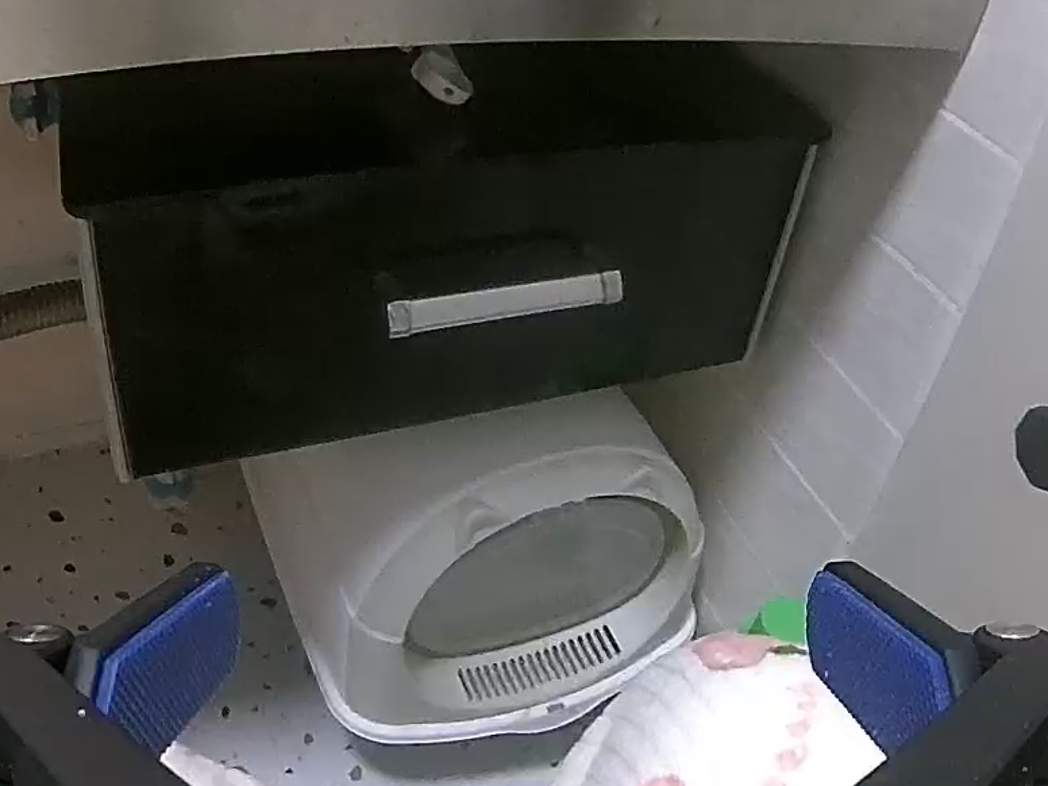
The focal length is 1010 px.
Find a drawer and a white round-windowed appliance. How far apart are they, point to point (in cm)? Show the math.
Drawer: pixel (313, 249), depth ≈ 51.8 cm
White round-windowed appliance: pixel (486, 571), depth ≈ 72.7 cm
Difference across the image ≈ 23.3 cm
Depth difference = 72.7 - 51.8 = 20.9 cm
Distance = sqrt(difference across the image^2 + depth difference^2) = sqrt(23.3^2 + 20.9^2) = 31.3 cm
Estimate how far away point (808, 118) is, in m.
0.643
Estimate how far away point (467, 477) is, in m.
0.697
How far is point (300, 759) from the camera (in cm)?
84.5
